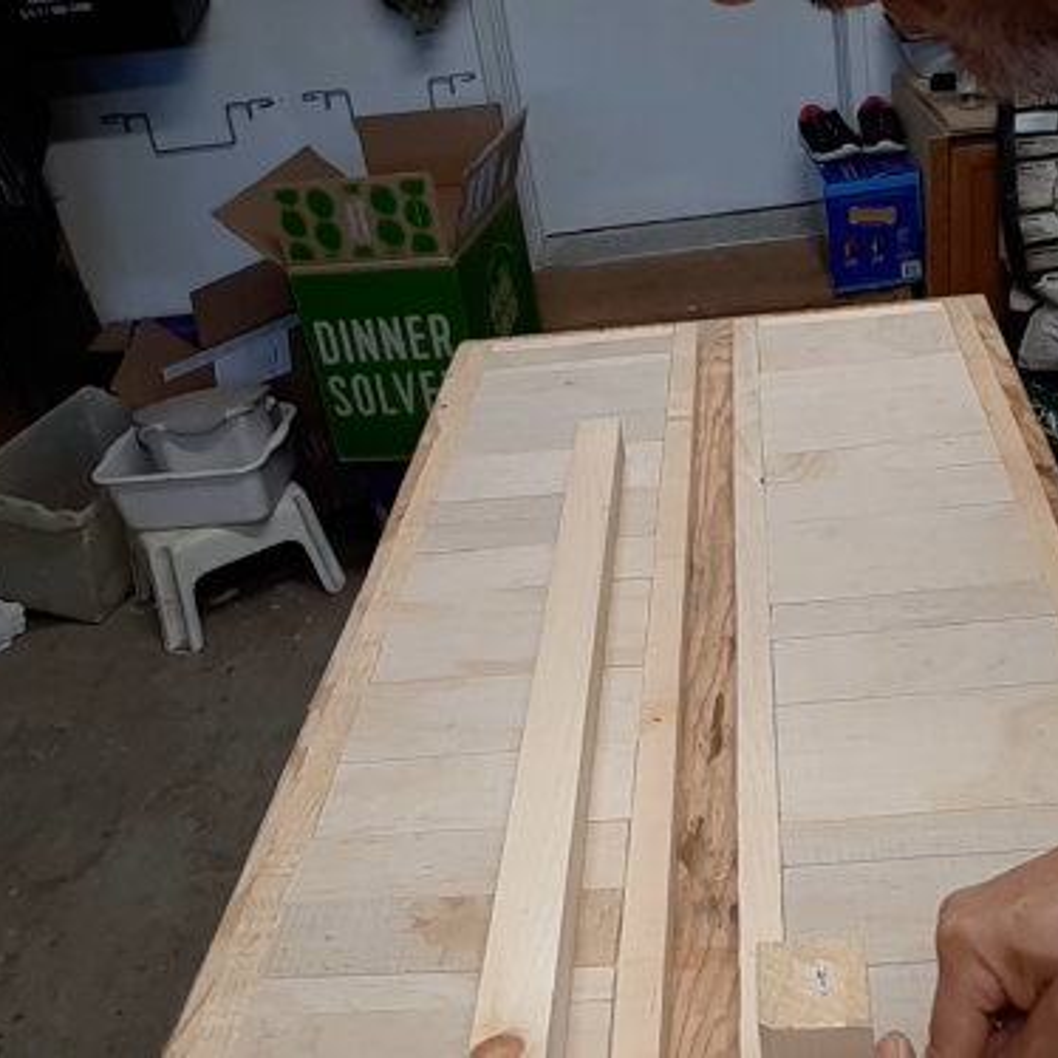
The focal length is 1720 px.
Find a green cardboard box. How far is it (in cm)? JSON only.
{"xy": [397, 264], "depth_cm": 210.0}
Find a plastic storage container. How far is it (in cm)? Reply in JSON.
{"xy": [55, 513], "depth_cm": 222.2}
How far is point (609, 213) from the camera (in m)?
2.522
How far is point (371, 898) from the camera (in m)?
1.133
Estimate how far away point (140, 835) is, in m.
1.947
